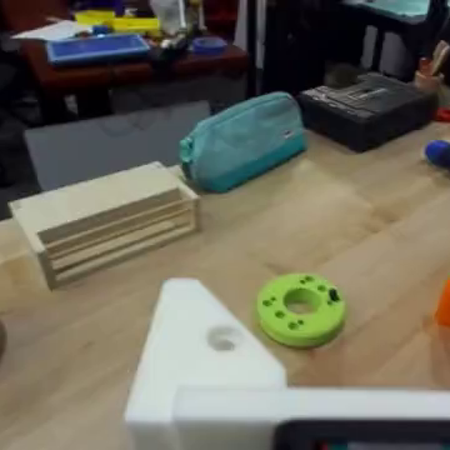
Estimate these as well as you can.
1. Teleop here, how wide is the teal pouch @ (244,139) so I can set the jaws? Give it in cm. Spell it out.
Ten centimetres.
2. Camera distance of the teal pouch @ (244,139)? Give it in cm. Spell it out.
Sixty-six centimetres.
